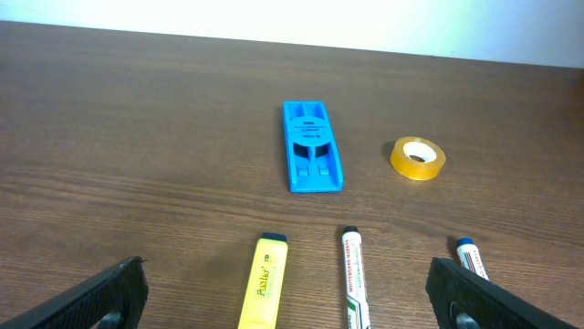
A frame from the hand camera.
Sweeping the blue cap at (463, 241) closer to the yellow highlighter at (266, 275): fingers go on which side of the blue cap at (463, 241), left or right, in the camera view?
Right.
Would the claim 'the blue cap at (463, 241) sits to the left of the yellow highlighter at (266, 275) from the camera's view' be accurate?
No.
